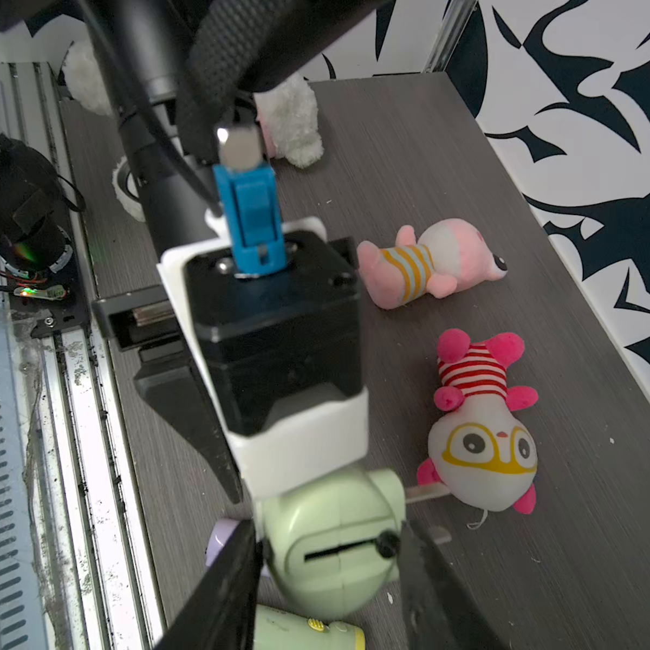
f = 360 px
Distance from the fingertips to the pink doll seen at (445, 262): 42.3 centimeters.
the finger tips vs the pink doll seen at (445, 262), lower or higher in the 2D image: Lower.
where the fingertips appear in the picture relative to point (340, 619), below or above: Above.
